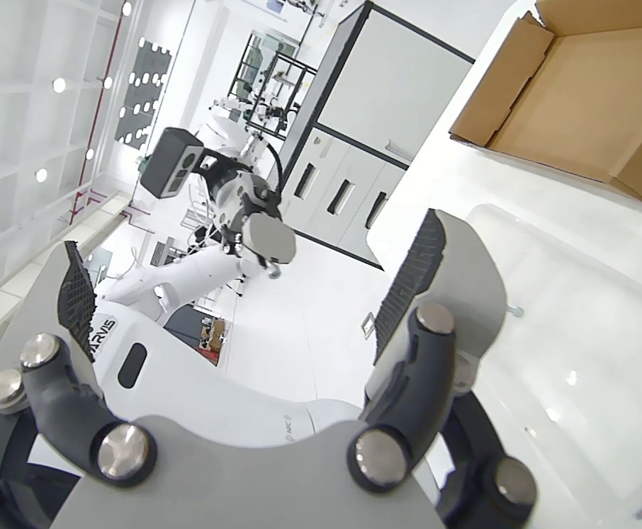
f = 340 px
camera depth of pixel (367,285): 284 centimeters
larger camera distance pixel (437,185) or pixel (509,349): Pixel (437,185)
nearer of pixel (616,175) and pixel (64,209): Pixel (616,175)
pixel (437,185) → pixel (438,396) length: 71 centimeters
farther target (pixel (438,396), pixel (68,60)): Pixel (68,60)
